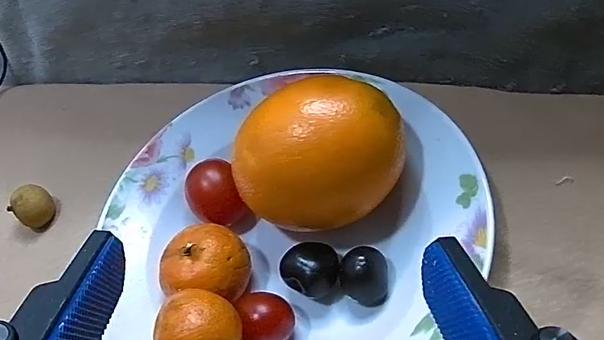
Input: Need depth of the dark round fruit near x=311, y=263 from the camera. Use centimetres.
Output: The camera is 18 centimetres from the dark round fruit near x=311, y=263.
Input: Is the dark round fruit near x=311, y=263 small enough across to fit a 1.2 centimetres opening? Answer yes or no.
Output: No.
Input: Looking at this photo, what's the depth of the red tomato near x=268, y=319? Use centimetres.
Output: 17 centimetres or so.
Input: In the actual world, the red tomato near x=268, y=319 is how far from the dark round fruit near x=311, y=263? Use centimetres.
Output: It's about 3 centimetres.
